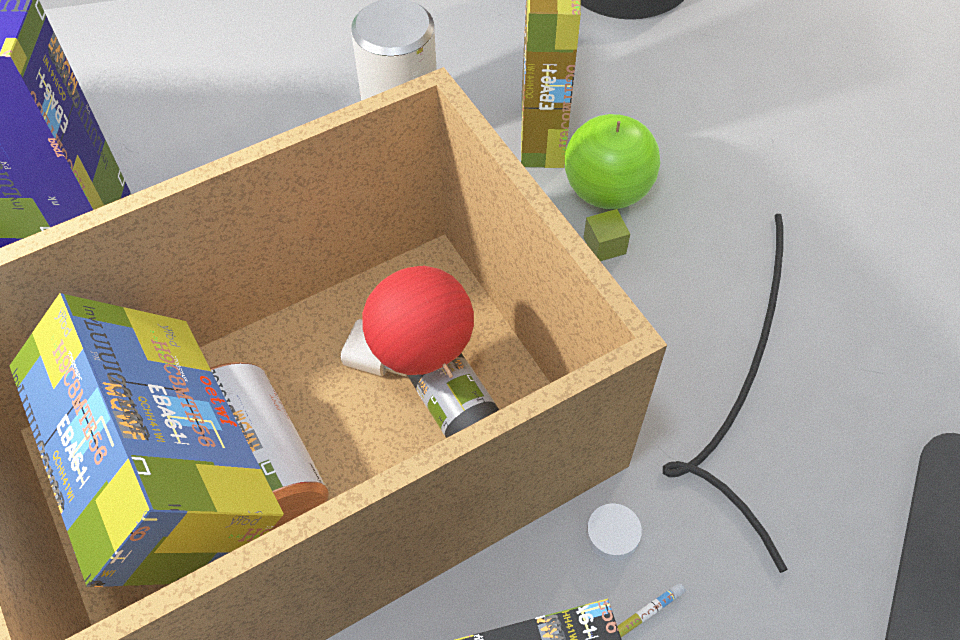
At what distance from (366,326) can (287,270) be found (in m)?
0.117

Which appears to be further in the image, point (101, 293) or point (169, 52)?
point (169, 52)

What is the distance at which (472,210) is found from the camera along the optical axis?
2.318 feet

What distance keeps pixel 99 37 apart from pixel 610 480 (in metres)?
0.650

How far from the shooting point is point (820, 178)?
833mm

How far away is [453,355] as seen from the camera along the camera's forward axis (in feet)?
2.118

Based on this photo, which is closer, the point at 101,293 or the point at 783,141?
the point at 101,293

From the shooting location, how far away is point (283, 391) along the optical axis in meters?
0.719

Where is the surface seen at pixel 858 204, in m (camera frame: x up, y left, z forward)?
(0.098, -0.322, 0.818)

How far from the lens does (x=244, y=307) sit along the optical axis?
731 mm

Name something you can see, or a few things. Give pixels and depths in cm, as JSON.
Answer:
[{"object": "cap", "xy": [613, 532], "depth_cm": 65.0}]

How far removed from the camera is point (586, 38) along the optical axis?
928mm

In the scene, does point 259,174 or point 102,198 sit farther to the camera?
point 102,198

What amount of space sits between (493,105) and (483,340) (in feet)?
0.831

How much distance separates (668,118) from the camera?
871mm

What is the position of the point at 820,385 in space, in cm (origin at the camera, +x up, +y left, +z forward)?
(-4.9, -25.6, 72.4)

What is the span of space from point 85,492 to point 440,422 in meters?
0.241

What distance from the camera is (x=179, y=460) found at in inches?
21.09
